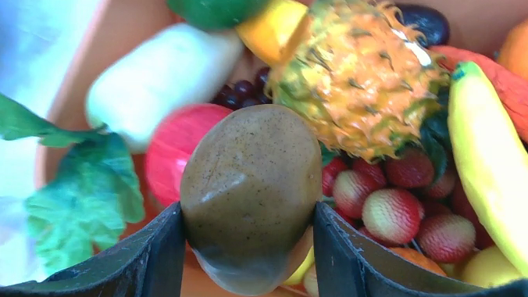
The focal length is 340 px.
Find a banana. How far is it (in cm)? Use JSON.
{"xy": [517, 205], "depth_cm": 16.3}
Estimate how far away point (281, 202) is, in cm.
12.3
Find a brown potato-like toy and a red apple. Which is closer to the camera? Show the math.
Brown potato-like toy: pixel (250, 183), depth ≈ 11.8 cm
Red apple: pixel (181, 130), depth ≈ 20.0 cm
Compare the depths: 11.8 < 20.0
Answer: brown potato-like toy
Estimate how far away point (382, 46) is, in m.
0.191
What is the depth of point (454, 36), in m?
0.272
